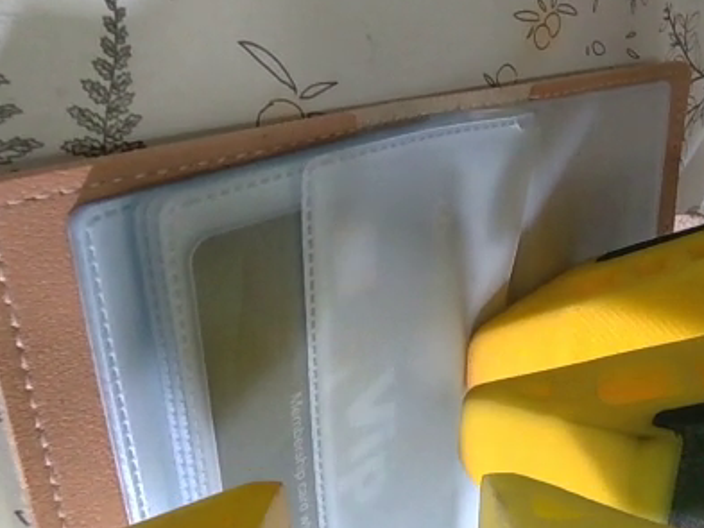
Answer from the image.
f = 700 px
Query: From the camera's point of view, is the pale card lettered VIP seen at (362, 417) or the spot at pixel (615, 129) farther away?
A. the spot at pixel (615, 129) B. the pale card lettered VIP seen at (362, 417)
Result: A.
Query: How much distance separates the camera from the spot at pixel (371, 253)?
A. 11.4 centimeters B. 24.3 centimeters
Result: A.
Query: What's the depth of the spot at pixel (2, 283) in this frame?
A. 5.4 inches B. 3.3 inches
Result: B.
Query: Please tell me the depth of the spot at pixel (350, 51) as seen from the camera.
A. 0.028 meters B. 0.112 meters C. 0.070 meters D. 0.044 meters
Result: B.
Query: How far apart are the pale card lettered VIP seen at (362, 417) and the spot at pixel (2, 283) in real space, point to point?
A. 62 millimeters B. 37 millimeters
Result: A.
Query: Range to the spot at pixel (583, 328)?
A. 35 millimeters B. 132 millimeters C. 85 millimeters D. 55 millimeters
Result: B.
